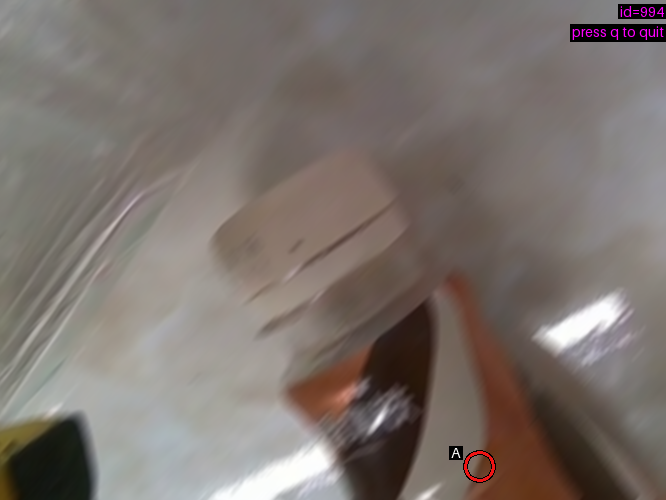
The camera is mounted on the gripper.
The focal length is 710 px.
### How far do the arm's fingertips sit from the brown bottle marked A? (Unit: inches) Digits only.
0.8

